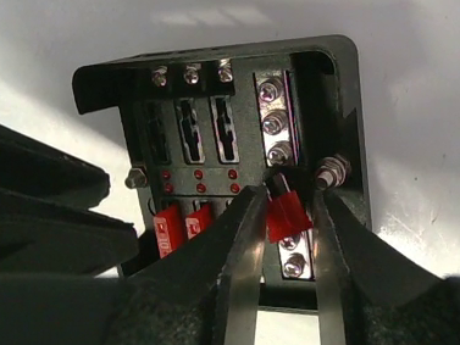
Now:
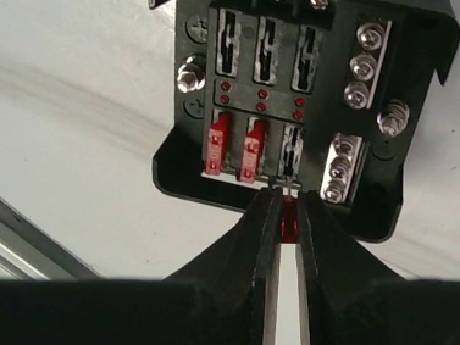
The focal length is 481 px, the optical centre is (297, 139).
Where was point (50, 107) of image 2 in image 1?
hidden
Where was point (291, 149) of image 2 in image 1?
hidden
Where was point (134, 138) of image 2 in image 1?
hidden
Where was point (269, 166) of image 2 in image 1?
hidden
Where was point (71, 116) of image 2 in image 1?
hidden
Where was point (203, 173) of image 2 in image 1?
hidden
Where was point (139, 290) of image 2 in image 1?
on the gripper
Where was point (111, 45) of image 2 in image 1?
hidden
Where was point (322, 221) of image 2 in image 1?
on the gripper
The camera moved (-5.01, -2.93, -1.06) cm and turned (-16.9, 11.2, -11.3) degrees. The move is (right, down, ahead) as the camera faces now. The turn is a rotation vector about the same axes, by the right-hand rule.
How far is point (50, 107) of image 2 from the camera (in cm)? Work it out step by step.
In image 1: hidden, so can't triangulate
Depth ≈ 21.4 cm
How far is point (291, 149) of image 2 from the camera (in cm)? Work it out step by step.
In image 1: hidden, so can't triangulate
Depth ≈ 17.1 cm
